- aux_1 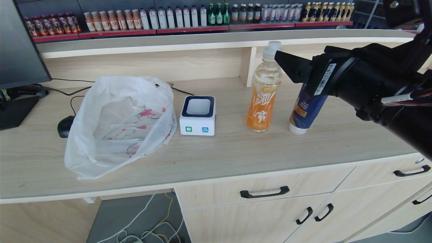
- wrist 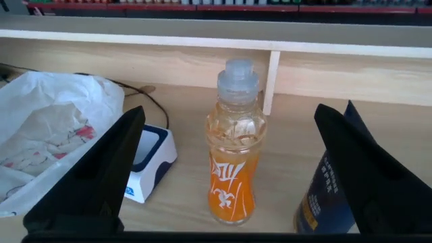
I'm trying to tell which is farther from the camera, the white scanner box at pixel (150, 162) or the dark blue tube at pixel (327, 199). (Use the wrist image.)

The white scanner box.

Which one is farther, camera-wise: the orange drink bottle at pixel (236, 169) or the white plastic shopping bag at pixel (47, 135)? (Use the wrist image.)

The white plastic shopping bag.

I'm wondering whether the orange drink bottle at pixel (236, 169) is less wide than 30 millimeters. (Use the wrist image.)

No.

